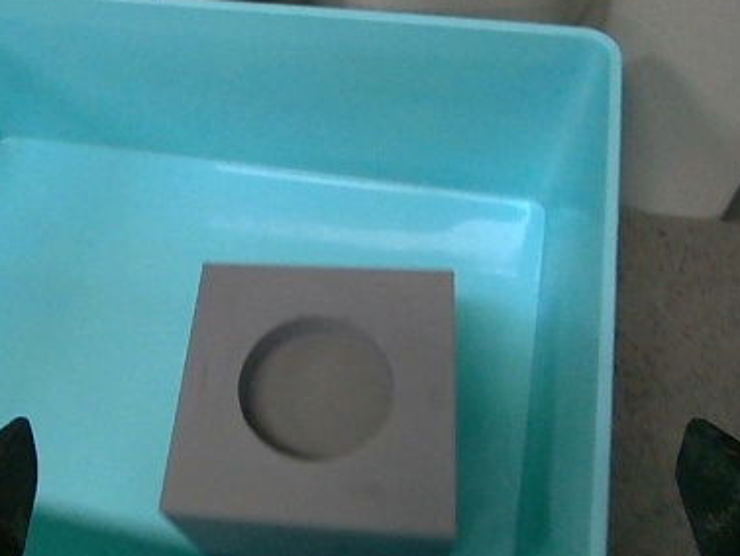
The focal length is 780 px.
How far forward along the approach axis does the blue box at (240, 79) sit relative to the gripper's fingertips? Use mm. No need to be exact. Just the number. 277
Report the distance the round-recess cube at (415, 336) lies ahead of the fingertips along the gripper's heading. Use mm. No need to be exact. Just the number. 138
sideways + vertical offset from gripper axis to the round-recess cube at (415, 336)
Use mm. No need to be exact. right by 37, down by 82
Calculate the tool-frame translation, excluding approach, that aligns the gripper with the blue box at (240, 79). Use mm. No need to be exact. left by 26, down by 36
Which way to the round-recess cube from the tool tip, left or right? right
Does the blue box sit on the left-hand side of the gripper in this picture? yes
